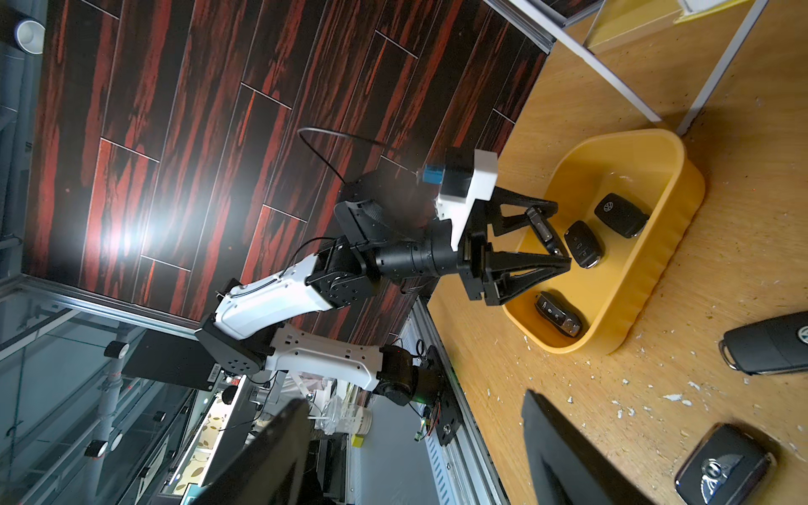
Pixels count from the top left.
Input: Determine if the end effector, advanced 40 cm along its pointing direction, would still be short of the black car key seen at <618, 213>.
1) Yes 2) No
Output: 2
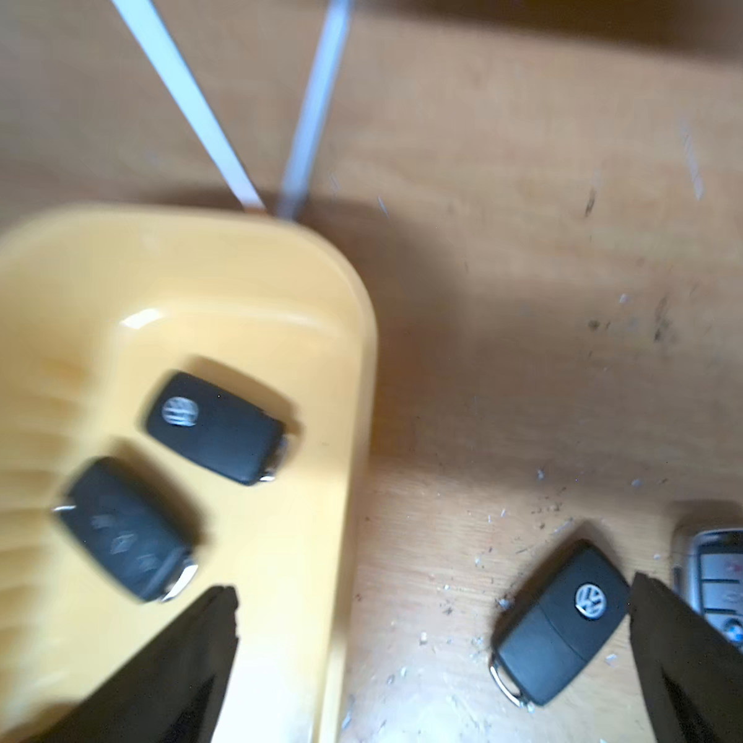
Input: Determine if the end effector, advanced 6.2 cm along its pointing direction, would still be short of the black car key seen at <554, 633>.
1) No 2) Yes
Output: 1
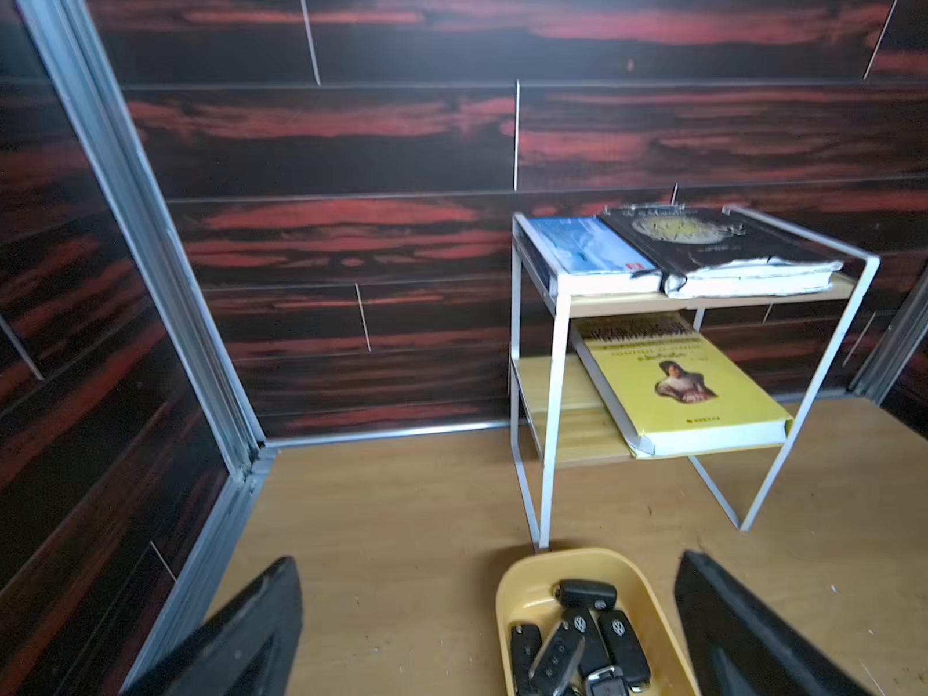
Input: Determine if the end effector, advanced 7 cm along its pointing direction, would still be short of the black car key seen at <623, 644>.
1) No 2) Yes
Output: 2
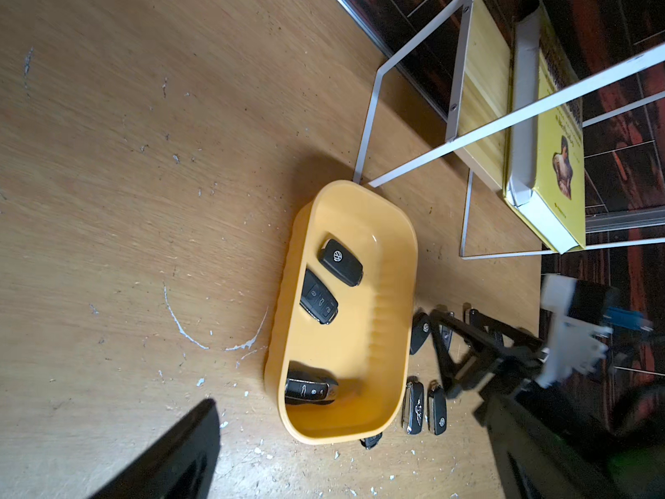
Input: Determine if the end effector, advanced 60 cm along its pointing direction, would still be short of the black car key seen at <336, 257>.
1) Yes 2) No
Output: 2
